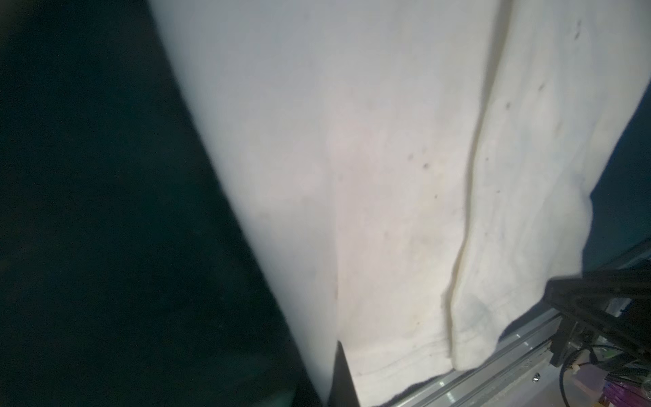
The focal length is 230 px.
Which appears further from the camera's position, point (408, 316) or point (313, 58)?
point (408, 316)

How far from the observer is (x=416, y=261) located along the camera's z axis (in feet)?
0.303

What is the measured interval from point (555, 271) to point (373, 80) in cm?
20.6

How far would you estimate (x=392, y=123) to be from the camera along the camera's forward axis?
6.1 cm

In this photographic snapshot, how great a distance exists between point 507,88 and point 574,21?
1.53 inches

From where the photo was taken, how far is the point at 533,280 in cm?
15.1

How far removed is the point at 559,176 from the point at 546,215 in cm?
2.0

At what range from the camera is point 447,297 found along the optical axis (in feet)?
0.365

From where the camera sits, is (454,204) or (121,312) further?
(454,204)

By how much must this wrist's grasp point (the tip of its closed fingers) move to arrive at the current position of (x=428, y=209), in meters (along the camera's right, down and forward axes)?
(0.040, -0.052, -0.012)

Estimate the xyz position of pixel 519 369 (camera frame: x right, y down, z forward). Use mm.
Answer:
(197, 143, 223)

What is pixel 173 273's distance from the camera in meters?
0.061

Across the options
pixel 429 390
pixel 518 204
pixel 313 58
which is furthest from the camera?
pixel 429 390

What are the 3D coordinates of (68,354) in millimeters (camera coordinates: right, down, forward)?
(-64, 33, 57)

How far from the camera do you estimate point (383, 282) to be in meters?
0.091

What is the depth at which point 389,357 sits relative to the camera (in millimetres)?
113

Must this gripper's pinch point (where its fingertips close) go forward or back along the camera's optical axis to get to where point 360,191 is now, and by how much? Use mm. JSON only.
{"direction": "back", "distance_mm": 27}

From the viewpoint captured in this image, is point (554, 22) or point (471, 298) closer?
point (554, 22)

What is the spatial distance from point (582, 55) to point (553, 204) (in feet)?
0.228

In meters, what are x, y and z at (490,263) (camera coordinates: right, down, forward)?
(0.086, 0.024, 0.114)

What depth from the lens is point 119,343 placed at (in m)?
0.061

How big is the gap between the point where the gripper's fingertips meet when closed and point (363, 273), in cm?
3.5

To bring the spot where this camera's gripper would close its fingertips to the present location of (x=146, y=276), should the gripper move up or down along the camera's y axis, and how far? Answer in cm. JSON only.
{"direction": "up", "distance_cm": 3.6}

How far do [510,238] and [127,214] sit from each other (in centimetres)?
15.4

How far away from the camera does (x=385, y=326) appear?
10.3cm

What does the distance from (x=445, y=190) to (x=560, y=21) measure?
0.066 m

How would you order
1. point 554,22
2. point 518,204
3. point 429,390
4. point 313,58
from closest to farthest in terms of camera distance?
point 313,58
point 554,22
point 518,204
point 429,390
